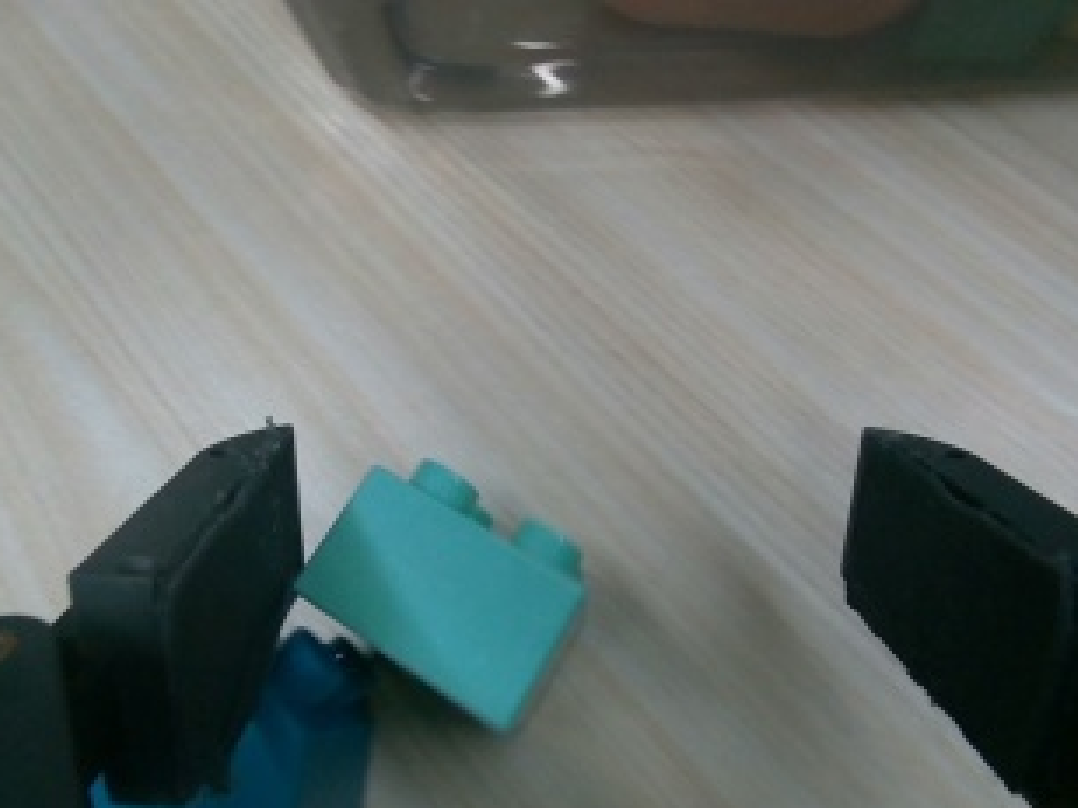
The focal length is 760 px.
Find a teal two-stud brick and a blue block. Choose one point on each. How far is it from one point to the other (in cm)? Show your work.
Teal two-stud brick: pixel (495, 624), depth ≈ 7.0 cm
Blue block: pixel (299, 771), depth ≈ 8.5 cm
Offset across the image ≈ 3.0 cm
Depth offset = 8.5 − 7.0 = 1.5 cm
Total distance = √(offset across the image² + depth offset²) = √(3.0² + 1.5²) = 3.4 cm
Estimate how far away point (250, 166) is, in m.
0.158
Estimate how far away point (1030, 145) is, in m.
0.140
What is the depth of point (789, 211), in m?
0.140
